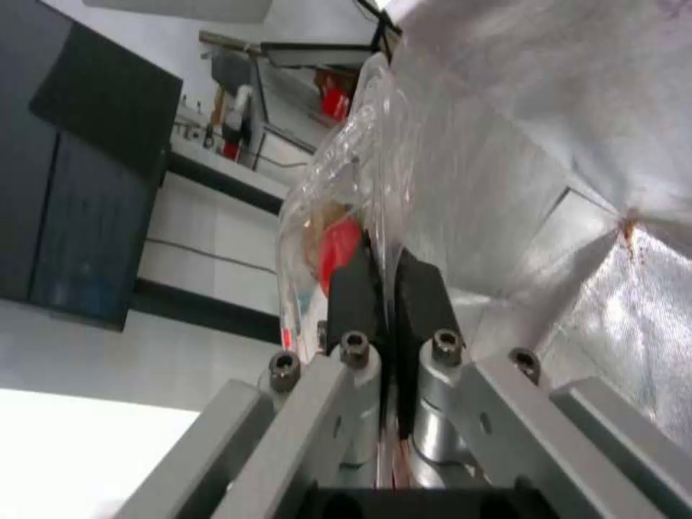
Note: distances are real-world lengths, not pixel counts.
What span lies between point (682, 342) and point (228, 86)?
8.205ft

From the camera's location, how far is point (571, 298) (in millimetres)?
331

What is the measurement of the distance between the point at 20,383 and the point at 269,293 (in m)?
0.65

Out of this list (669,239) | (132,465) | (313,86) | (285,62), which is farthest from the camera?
(313,86)

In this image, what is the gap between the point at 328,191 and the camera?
0.485 feet

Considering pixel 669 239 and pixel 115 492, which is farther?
pixel 115 492

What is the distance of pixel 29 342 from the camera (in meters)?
0.66

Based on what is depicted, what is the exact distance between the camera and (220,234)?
1251 millimetres

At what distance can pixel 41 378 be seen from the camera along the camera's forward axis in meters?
0.63

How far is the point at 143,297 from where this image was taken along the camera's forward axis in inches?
28.82

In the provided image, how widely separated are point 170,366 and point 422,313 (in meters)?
0.82

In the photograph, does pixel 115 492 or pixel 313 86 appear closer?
pixel 115 492

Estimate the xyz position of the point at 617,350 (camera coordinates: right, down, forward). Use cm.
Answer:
(24.3, 6.2, 30.9)

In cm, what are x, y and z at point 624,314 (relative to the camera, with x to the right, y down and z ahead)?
(24.8, 3.8, 30.7)

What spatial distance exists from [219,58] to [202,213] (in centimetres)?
138.4

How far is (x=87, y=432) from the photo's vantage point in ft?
2.27

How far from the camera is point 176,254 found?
1060 mm

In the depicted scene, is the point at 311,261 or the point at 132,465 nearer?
the point at 311,261

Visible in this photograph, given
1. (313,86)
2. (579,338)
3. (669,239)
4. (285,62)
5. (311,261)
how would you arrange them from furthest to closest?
1. (313,86)
2. (285,62)
3. (579,338)
4. (669,239)
5. (311,261)

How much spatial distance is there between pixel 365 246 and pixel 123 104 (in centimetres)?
102.8

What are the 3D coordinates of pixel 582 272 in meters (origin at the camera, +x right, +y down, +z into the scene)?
(0.220, 0.010, 0.322)

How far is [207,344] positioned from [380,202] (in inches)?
33.35

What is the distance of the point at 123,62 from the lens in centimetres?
102.7
